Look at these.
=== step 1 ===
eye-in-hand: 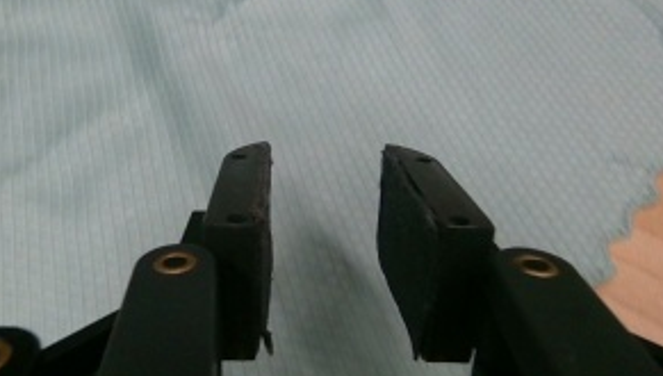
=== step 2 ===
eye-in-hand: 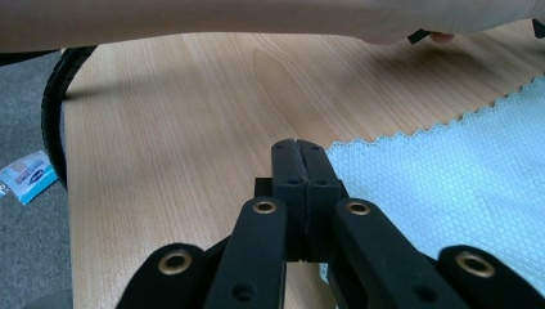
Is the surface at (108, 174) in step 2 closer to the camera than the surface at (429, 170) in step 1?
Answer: no
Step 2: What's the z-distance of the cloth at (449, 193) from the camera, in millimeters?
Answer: 144 millimetres
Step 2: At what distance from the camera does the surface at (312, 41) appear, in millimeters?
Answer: 221 millimetres
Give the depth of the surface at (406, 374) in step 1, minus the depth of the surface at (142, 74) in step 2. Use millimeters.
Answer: -92 millimetres
